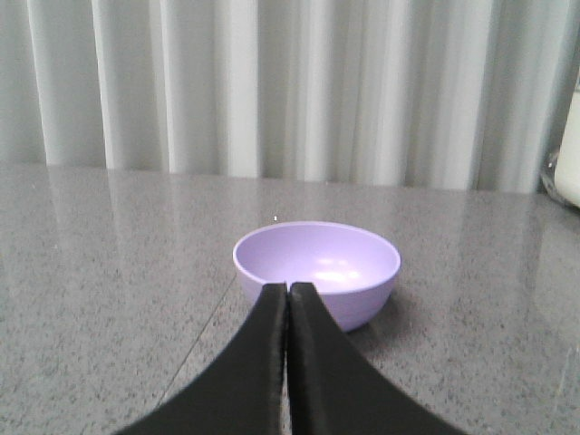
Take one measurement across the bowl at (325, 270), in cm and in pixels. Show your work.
Real size ≈ 13.1 cm
Opposite edges: (237, 243), (391, 291)
Apparent size = √((391 - 237)² + (291 - 243)²) = 161 px
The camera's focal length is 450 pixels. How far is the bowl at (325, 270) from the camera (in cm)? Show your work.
Depth = focal length × real size / apparent size = 450 × 13.1 / 161 = 36.6 cm
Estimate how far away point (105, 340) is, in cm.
34.3
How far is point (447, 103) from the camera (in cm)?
74.7
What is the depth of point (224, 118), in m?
0.822
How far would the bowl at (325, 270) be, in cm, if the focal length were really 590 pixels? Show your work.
Depth = focal length × real size / apparent size = 590 × 13.1 / 161 = 48.0 cm
